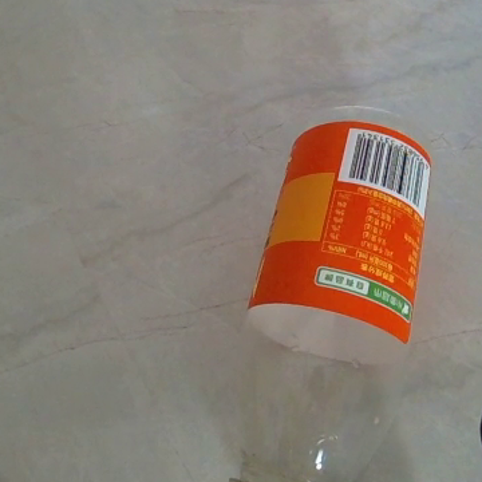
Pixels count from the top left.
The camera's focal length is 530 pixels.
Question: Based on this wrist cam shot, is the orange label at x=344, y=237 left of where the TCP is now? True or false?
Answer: false

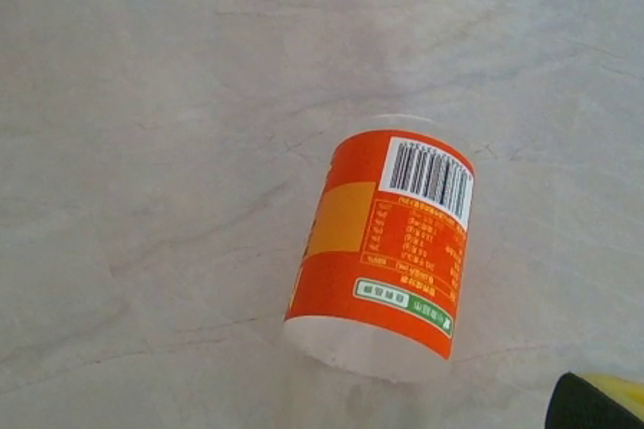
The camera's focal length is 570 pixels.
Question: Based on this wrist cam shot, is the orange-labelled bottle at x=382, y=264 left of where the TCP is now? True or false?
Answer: false

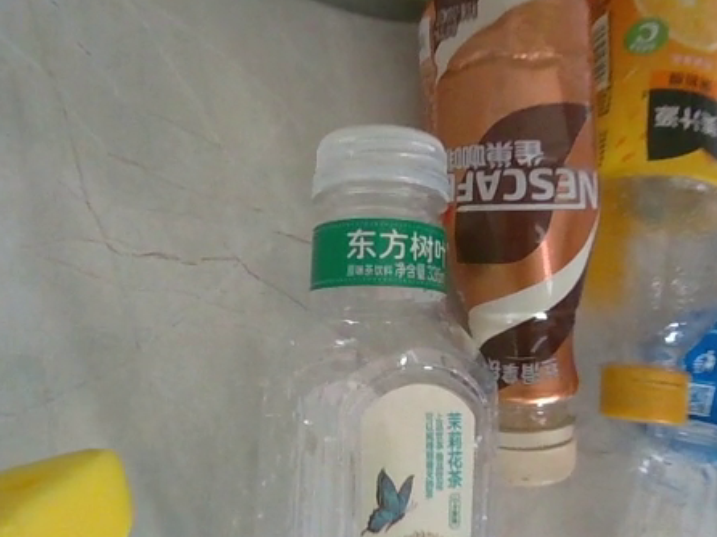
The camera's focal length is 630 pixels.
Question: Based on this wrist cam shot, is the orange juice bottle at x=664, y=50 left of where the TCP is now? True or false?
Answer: false

